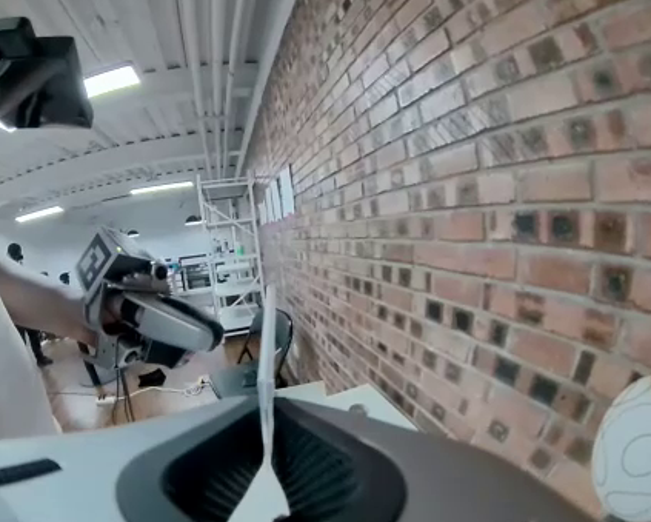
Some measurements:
Range to the spot at (327, 128)? Roughly is fine.

844 millimetres

Which is the far one, the spot at (203, 296) or the spot at (322, 345)?

The spot at (203, 296)

delta depth the spot at (310, 211) vs the spot at (371, 271)? Roughly is fine.

392 millimetres

Distance of the spot at (479, 327) from the lens? Roughly is fine.

415 millimetres

Based on this photo, what's the distance between the spot at (310, 211) and the spot at (371, 271)? Roughly is fine.

523 millimetres

